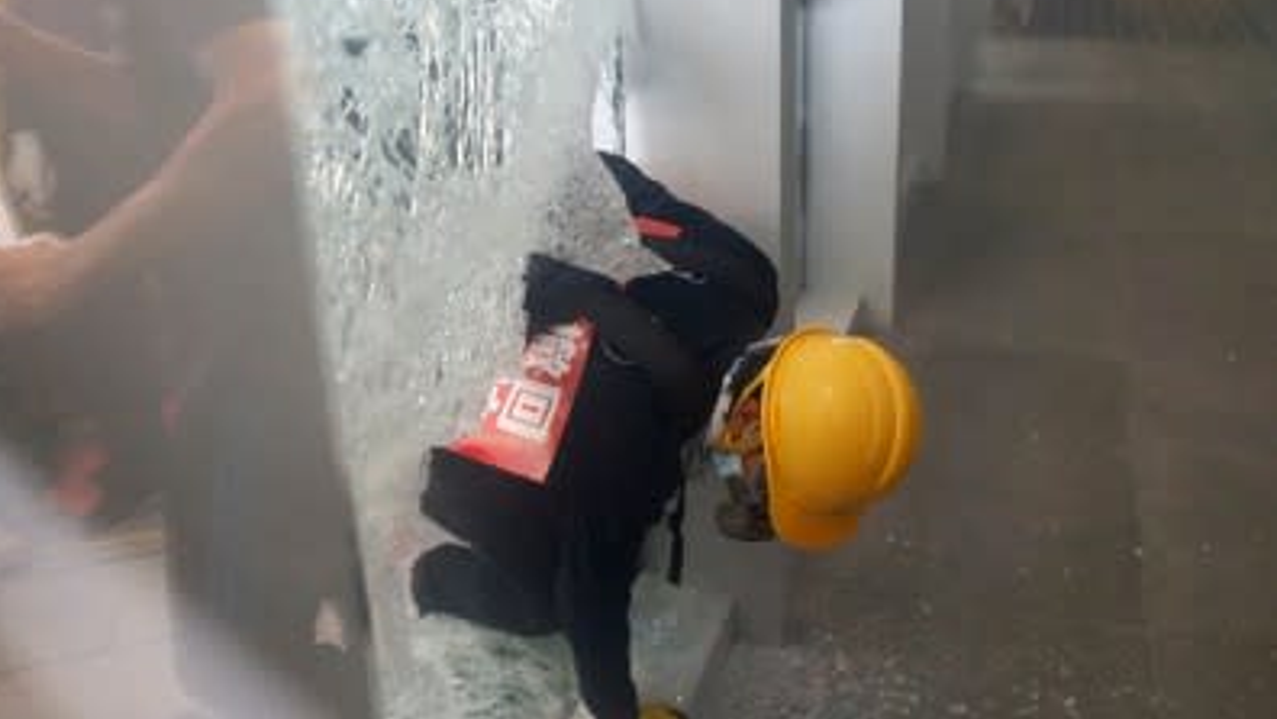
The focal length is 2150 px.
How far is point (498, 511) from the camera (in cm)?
249.4
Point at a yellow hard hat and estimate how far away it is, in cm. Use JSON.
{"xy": [833, 433], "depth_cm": 256.2}
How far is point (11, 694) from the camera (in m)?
1.74
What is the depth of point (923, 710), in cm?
299.9
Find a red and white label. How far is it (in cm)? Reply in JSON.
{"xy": [533, 404], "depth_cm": 252.9}
